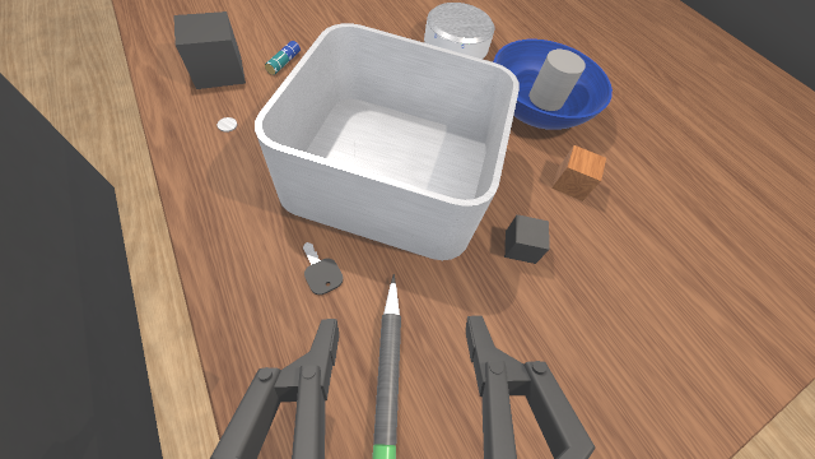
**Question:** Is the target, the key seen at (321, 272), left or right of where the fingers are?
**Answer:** Left

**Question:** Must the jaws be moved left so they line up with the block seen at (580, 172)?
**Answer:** No

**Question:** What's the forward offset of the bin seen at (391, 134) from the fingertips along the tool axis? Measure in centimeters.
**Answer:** 26.3 centimeters

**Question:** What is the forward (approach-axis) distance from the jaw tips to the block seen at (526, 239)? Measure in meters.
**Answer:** 0.134 meters

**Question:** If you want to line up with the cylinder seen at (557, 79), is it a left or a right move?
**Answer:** Right

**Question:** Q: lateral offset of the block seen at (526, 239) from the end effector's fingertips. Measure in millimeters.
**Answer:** Right by 104 millimeters

